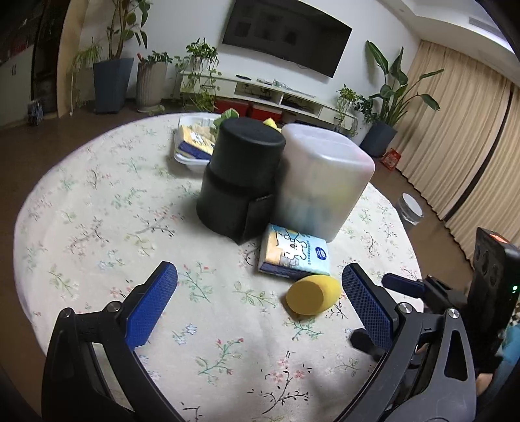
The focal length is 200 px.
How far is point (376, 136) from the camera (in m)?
2.175
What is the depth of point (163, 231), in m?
0.199
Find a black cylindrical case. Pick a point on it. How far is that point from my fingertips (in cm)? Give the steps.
Where the fingertips would meet: pixel (257, 259), depth ≈ 13.1 cm
Black cylindrical case: pixel (241, 179), depth ≈ 18.7 cm
Forward = object depth − fingertip depth = 18.7 − 13.1 = 5.6 cm
Right of the fingertips ≈ -1.5 cm
Down from the fingertips ≈ -6.1 cm
Straight-line distance = √(forward² + right² + down²) = √(5.6² + (-1.5)² + (-6.1)²) = 8.4 cm
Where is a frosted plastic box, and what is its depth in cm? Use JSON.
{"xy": [321, 180], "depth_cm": 18.7}
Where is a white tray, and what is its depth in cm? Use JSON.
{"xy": [188, 162], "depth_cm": 25.7}
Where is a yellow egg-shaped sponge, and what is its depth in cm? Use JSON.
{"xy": [312, 294], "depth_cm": 16.2}
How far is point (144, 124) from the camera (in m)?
0.367
